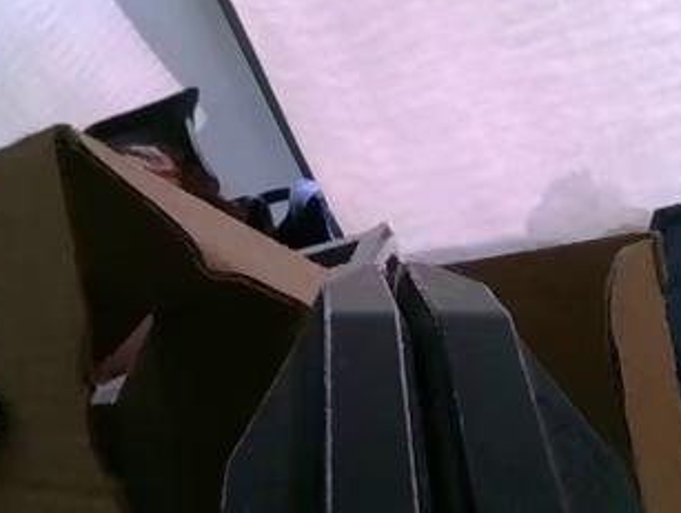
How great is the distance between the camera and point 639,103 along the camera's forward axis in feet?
2.56

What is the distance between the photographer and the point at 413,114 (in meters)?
0.96

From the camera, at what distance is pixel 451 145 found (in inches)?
37.29

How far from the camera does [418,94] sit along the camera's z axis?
94.1 centimetres

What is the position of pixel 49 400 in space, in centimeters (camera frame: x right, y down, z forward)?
(-5.0, 2.5, 14.8)

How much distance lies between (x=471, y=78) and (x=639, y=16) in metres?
0.19

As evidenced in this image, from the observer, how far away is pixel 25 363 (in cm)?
15.1

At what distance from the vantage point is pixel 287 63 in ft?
3.44

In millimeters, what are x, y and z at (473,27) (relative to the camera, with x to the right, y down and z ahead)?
(130, -223, 852)

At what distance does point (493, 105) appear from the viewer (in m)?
0.88

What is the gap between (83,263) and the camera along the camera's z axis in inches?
5.25

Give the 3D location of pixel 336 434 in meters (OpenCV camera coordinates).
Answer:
(0.000, 0.014, 0.066)

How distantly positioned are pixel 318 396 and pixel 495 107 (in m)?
0.84

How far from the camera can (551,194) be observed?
2.922ft

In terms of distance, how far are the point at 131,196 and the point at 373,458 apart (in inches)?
3.30
